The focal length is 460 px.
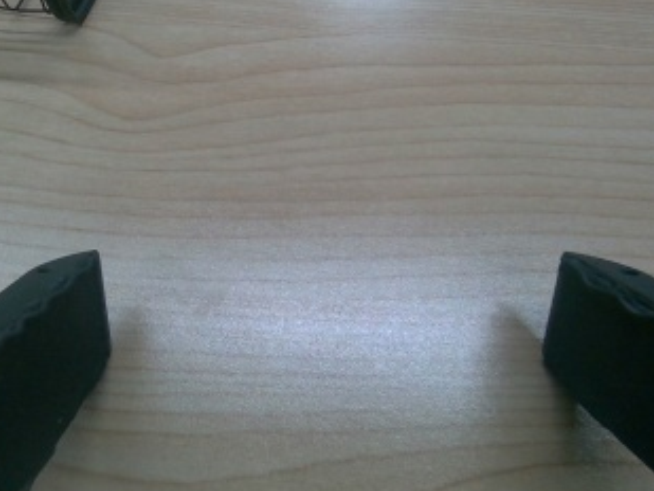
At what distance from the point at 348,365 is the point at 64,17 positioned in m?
0.134

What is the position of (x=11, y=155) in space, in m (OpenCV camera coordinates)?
(-0.085, -0.024, 0.116)

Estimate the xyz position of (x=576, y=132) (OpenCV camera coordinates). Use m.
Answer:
(0.069, -0.032, 0.134)

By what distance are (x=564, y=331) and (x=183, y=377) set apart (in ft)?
0.244

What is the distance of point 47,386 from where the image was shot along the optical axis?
64 millimetres

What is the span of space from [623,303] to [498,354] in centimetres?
3.6

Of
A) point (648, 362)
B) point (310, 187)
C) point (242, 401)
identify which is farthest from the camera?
point (310, 187)

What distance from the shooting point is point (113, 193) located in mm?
113

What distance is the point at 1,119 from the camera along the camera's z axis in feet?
0.395

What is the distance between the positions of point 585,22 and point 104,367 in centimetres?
17.3

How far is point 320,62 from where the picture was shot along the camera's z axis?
13.8 centimetres

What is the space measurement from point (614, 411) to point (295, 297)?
0.062 meters

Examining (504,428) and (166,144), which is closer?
(504,428)

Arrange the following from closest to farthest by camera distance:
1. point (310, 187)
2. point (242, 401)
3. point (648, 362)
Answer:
point (648, 362), point (242, 401), point (310, 187)

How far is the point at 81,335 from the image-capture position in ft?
0.238

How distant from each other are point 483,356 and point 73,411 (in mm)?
82

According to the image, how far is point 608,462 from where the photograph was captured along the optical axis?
97 mm

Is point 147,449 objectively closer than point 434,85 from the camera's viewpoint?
Yes

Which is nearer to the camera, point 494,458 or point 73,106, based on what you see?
point 494,458

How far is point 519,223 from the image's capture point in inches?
4.71

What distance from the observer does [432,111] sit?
0.438 ft

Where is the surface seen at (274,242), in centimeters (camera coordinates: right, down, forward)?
(-1.3, -0.1, 11.1)

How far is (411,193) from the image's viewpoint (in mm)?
121
